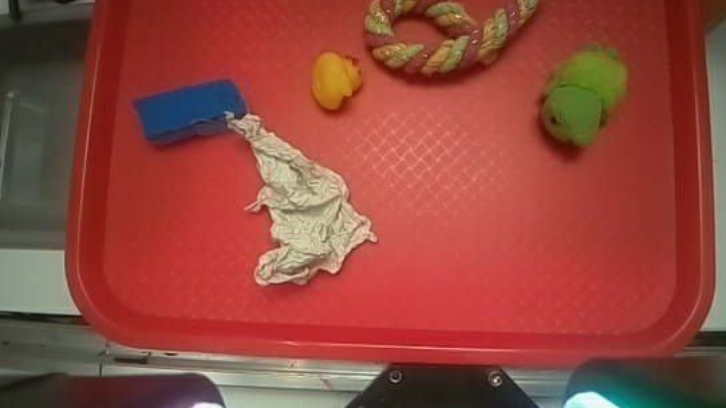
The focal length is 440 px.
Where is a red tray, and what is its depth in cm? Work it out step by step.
Pixel: (407, 312)
Opposite edges: (78, 138), (709, 138)
Size in pixels = 709 - 78 = 631 px
Physical size ≈ 41.3 cm
Depth = focal length × physical size / size in pixels = 440 × 41.3 / 631 = 28.8 cm
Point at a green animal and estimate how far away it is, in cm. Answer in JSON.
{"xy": [582, 96], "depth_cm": 26.0}
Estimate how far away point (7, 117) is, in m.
0.30
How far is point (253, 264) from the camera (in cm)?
28.4
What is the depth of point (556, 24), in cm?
29.4
